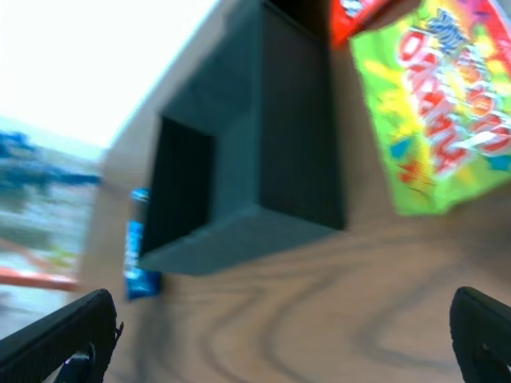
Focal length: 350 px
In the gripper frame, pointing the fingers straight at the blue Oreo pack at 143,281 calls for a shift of 17.6 cm to the left and 22.2 cm down.
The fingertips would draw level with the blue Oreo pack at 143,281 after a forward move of 28.4 cm.
